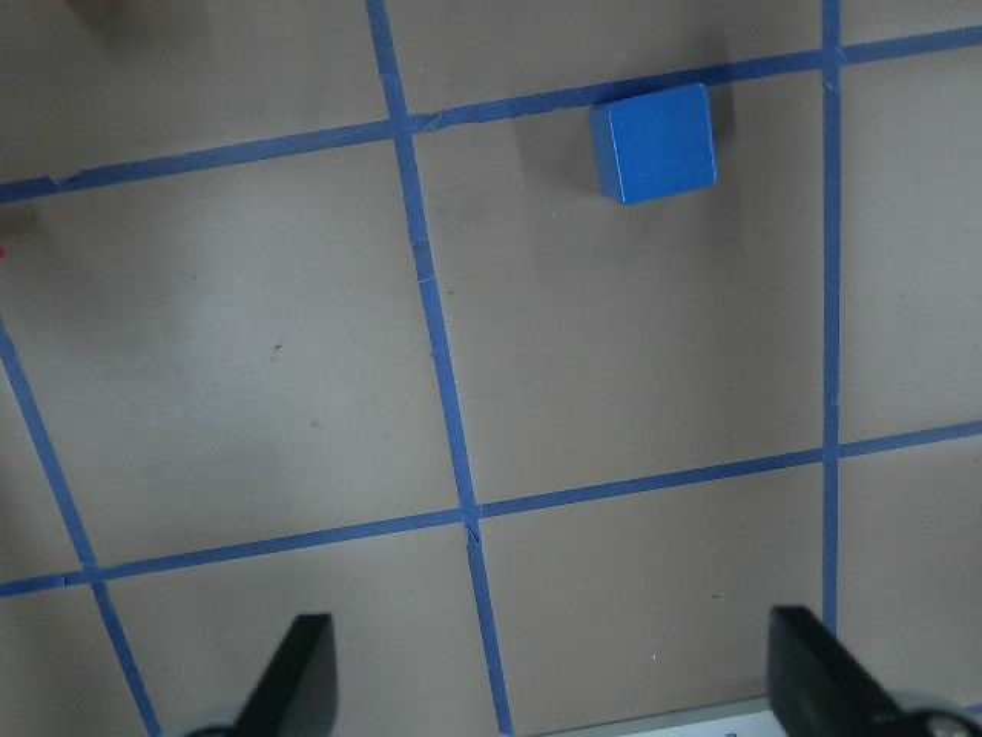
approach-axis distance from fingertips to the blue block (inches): 8.2
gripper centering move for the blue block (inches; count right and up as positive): [+2.6, +5.8]
